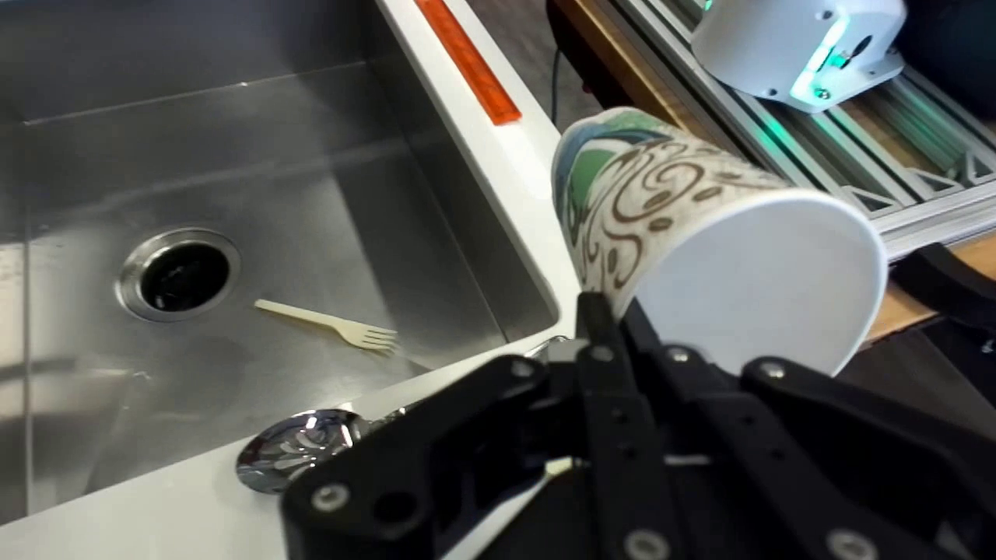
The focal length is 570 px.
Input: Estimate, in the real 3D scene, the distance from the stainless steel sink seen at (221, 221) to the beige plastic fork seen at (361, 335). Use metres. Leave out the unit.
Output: 0.230
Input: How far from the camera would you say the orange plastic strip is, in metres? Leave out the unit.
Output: 0.543
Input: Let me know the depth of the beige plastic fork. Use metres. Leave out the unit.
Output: 0.582
